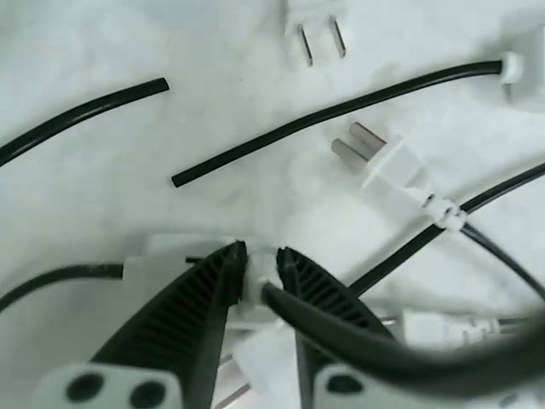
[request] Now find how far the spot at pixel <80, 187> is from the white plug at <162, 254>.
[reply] roughly 1.6 inches
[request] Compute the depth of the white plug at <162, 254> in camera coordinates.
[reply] Around 5.5 inches.
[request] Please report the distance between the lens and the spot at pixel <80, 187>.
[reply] I'd say 5.7 inches.
